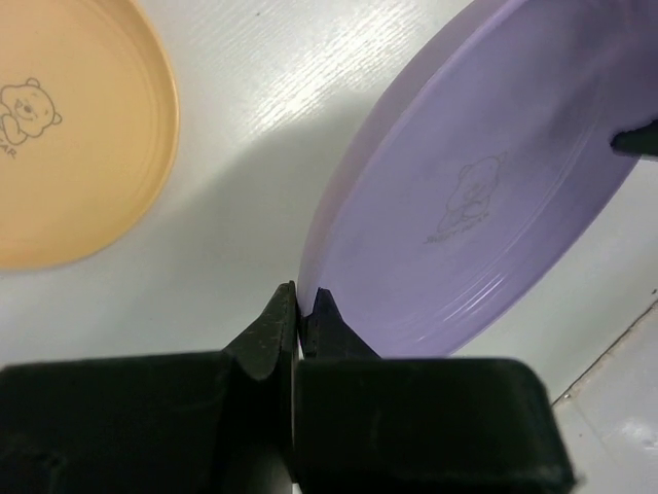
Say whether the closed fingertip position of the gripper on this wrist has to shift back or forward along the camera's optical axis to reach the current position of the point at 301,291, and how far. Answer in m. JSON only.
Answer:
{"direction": "back", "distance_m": 0.024}

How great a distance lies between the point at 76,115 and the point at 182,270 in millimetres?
124

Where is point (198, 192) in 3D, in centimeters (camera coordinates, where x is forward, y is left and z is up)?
(29.4, 9.8, 4.0)

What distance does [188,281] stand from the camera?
30.5 cm

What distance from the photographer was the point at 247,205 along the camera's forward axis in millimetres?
305

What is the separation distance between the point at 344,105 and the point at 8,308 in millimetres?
280

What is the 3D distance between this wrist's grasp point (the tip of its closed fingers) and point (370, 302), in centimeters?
4.1

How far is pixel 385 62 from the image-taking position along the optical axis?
31.1 centimetres

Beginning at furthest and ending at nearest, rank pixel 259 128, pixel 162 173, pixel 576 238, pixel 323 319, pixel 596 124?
pixel 259 128
pixel 162 173
pixel 576 238
pixel 596 124
pixel 323 319

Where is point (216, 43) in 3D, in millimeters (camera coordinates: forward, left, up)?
(278, 81, 142)

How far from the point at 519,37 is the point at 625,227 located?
1.223ft

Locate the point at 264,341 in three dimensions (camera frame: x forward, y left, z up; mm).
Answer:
(92, 16, -21)

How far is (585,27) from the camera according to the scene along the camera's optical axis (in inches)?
5.51

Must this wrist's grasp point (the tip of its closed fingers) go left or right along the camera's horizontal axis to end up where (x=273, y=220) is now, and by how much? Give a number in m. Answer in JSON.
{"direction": "left", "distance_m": 0.039}

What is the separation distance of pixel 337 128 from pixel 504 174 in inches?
6.37

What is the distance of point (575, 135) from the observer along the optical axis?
0.184 metres

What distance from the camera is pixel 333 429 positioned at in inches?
1.29

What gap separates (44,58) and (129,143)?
0.222ft

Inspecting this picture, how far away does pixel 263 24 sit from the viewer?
0.284 metres

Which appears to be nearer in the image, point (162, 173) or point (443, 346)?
point (443, 346)

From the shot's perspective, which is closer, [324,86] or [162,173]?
[162,173]

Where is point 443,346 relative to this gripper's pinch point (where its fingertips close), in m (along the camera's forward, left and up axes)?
(0.079, -0.070, -0.038)

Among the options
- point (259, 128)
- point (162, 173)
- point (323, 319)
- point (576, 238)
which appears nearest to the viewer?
point (323, 319)

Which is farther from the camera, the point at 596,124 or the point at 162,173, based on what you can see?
the point at 162,173

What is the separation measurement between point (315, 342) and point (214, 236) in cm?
22.9

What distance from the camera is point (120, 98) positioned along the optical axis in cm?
26.4

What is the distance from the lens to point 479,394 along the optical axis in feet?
0.106
